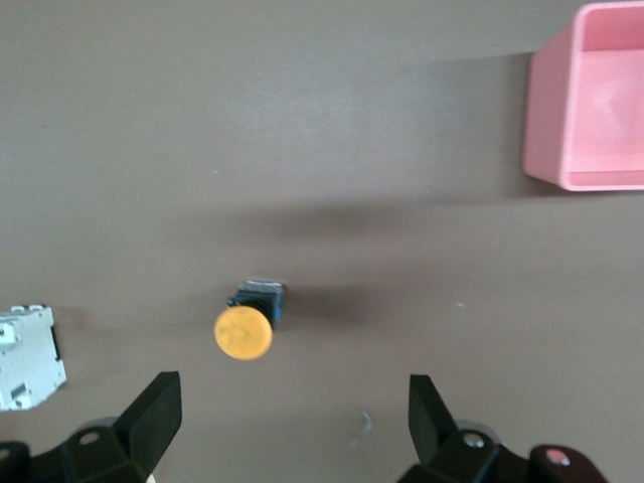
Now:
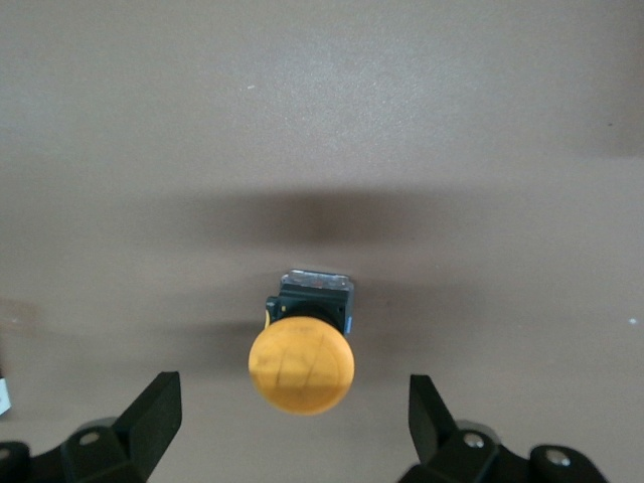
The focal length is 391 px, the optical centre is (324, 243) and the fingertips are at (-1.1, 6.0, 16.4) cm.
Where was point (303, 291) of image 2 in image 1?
[250, 293]
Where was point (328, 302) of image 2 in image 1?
[264, 299]
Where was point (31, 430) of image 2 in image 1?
[81, 396]
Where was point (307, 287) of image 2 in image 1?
[253, 291]
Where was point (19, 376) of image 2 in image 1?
[72, 358]
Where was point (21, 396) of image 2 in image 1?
[74, 372]
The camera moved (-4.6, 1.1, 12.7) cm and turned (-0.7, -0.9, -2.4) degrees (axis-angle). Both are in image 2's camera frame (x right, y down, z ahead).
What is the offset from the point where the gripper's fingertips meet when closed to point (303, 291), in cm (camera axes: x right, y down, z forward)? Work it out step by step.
Match in image 1: (250, 293)
Lens distortion: small
Corrected for the turn = (250, 293) rotated by (0.7, 0.9, 2.4) degrees = (255, 285)
Disparity in x = 255 - 303 = -48 px
Pixels from centre = 255 - 324 = -69 px
Depth = (focal length * move right - pixels from centre * move ahead) / disparity = (391 * (-4.6) - (-69) * 12.7) / (-48) = (-1798.6 - (-876.3)) / (-48) = -922.3 / (-48) = 19.2 cm
Right of the camera = (x - centre x) * depth / focal length = (303 - 324) * 19.2 / 391 = -1.0 cm
Down from the camera = (y - centre y) * depth / focal length = (291 - 243) * 19.2 / 391 = 2.4 cm
From the fingertips = (right, down, depth) - fingertips = (-1.0, 2.4, 19.2) - (-1.1, 6.0, 16.4) = (0.1, -3.6, 2.8) cm
Would the fingertips close on that exact spot? no
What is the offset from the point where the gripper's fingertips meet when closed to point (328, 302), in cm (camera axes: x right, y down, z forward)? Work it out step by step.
Match in image 1: (264, 299)
Lens distortion: small
Corrected for the turn = (264, 299) rotated by (0.7, 0.9, 2.4) degrees = (268, 292)
Disparity in x = 268 - 328 = -60 px
Pixels from centre = 268 - 324 = -56 px
Depth = (focal length * move right - pixels from centre * move ahead) / disparity = (391 * (-4.6) - (-56) * 12.7) / (-60) = (-1798.6 - (-711.2)) / (-60) = -1087.4 / (-60) = 18.1 cm
Right of the camera = (x - centre x) * depth / focal length = (328 - 324) * 18.1 / 391 = 0.2 cm
Down from the camera = (y - centre y) * depth / focal length = (302 - 243) * 18.1 / 391 = 2.7 cm
From the fingertips = (right, down, depth) - fingertips = (0.2, 2.7, 18.1) - (-1.1, 6.0, 16.4) = (1.3, -3.3, 1.7) cm
Would the fingertips close on that exact spot? no
